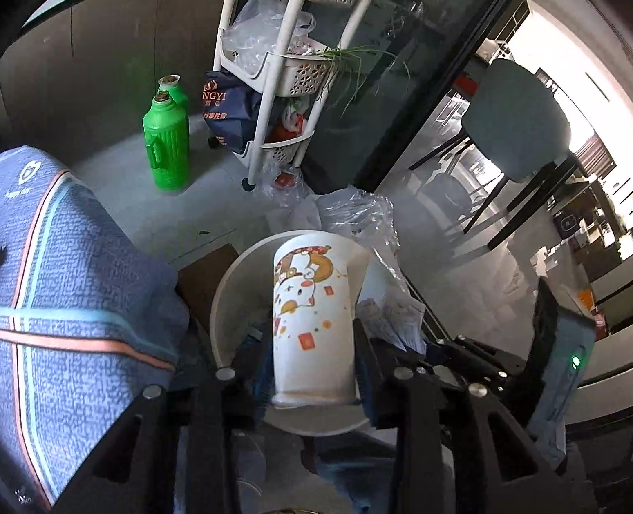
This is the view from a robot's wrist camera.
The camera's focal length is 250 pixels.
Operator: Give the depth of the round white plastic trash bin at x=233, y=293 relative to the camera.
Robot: It's 22.1 centimetres away.
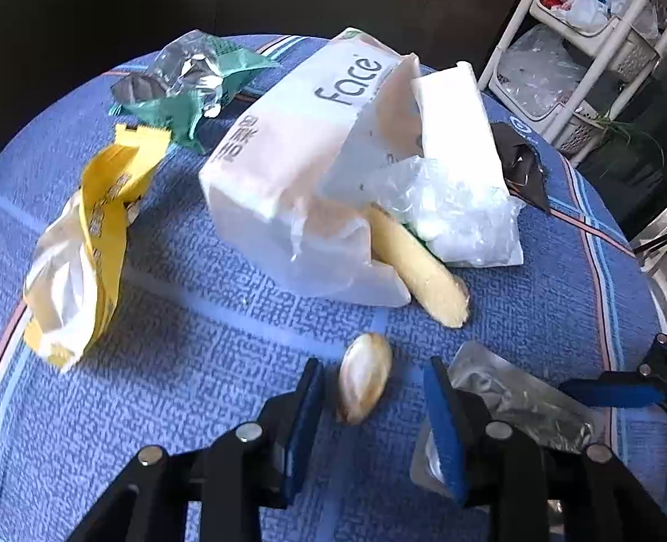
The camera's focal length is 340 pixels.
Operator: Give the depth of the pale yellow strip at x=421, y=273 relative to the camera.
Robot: It's 14.0 centimetres away.
